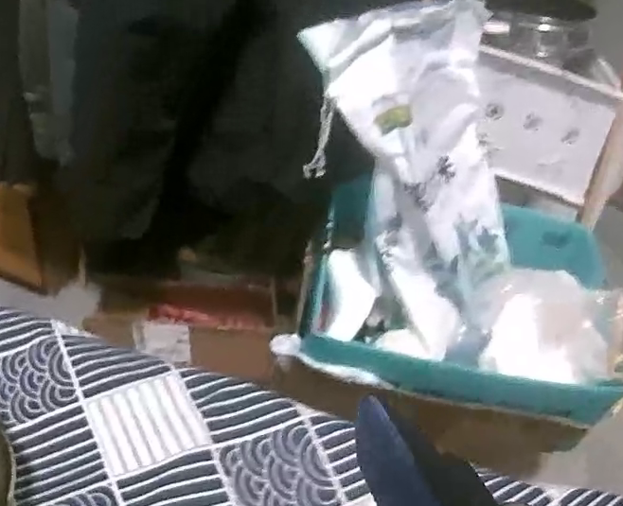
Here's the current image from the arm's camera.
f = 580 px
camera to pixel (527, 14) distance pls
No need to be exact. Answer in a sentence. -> Pixel (527, 14) has a depth from the camera of 75cm.
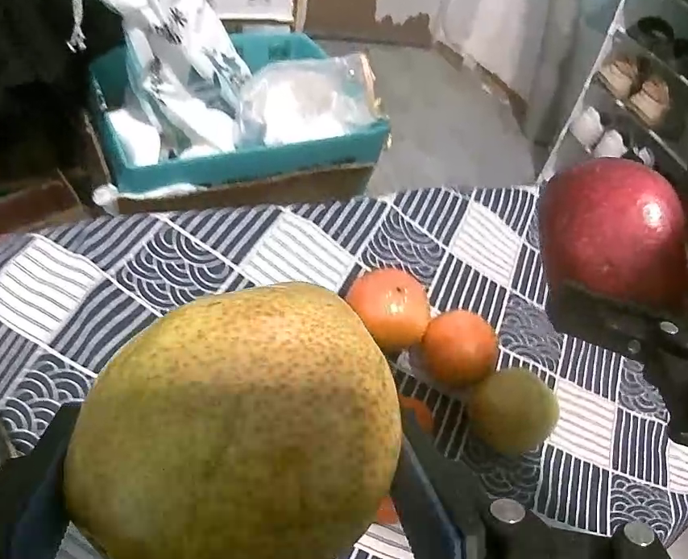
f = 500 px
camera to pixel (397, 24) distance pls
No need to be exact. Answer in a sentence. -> Pixel (397, 24) has a depth from the camera of 175cm.
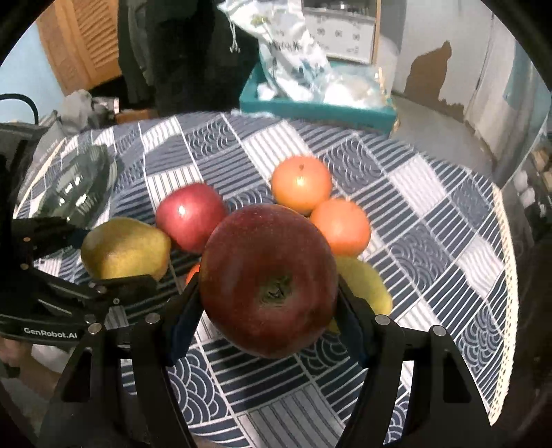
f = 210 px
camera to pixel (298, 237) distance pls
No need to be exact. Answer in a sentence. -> Pixel (298, 237) has a depth from the camera of 8cm.
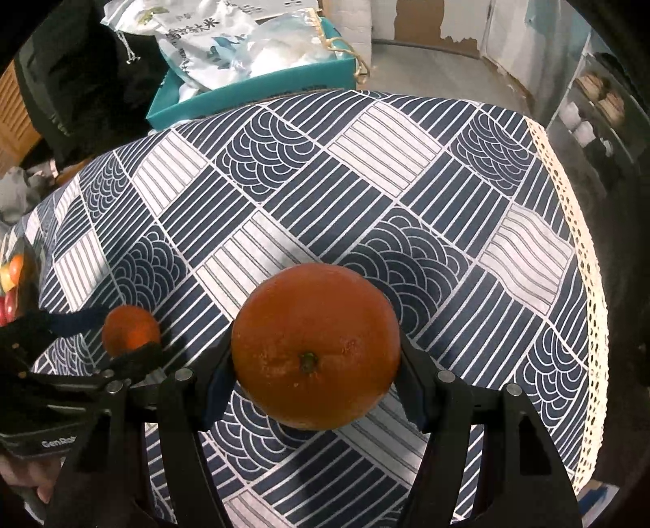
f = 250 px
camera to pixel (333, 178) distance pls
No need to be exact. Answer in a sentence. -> Pixel (333, 178) has a depth from the camera of 19cm.
